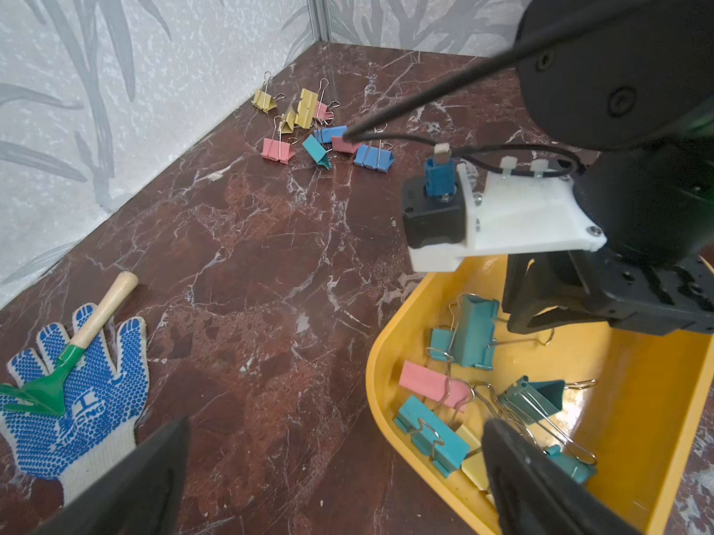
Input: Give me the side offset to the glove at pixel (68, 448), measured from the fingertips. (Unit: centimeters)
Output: From here, 23.8 centimeters to the left.
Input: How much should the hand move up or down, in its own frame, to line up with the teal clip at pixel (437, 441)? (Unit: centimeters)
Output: Go 11.2 centimeters down.
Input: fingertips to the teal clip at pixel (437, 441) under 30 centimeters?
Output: Yes
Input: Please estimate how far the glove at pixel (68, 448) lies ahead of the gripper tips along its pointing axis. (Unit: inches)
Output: I'd say 4.3 inches.
